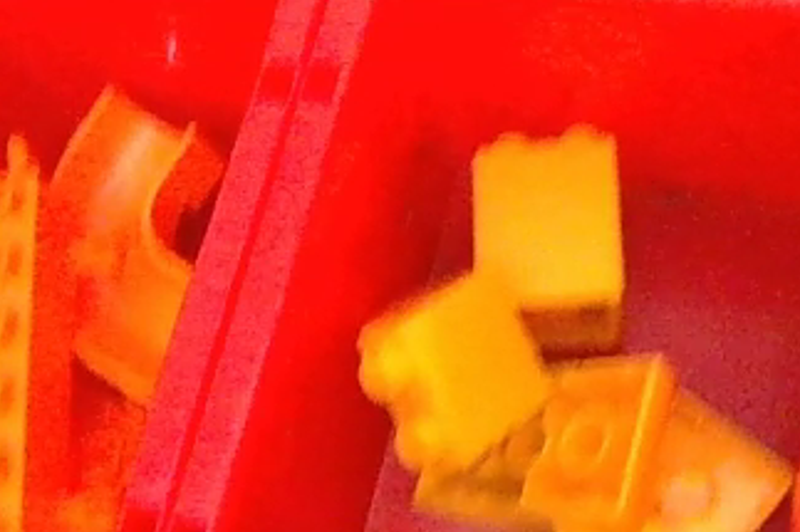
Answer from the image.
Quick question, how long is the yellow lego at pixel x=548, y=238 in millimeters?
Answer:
48
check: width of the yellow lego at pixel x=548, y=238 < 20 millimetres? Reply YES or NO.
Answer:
NO.
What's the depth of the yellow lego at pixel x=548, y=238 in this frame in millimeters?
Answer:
213
